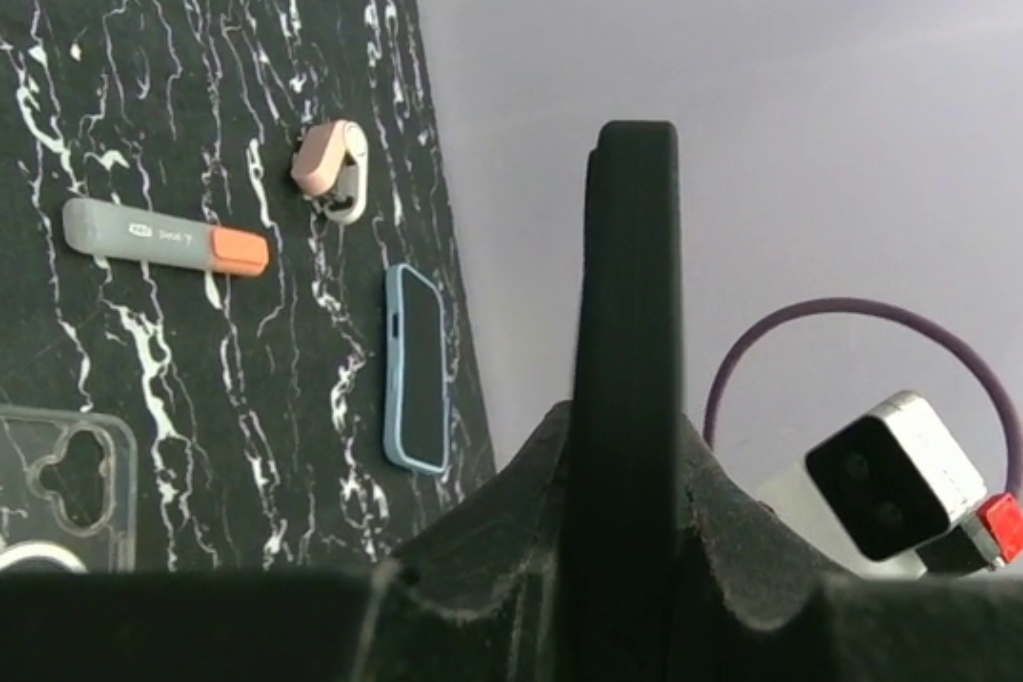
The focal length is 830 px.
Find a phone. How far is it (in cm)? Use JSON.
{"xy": [416, 347], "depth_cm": 61.8}
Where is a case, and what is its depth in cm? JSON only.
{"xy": [35, 509], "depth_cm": 30.4}
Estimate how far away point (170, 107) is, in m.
0.415
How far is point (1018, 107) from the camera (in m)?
0.702
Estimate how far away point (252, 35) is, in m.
0.496
